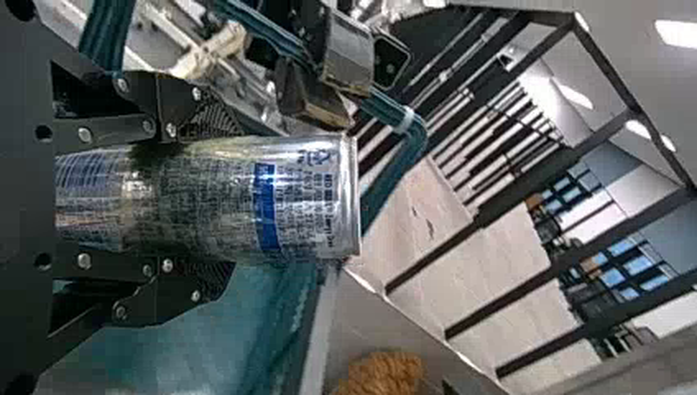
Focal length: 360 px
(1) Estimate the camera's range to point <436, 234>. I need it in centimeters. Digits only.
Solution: 181.7
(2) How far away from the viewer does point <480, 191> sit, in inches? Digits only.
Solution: 120.4
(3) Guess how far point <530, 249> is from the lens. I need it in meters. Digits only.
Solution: 3.474
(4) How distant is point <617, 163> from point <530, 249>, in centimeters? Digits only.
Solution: 298.2
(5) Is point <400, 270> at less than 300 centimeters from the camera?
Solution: yes
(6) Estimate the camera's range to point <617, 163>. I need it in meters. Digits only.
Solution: 5.246
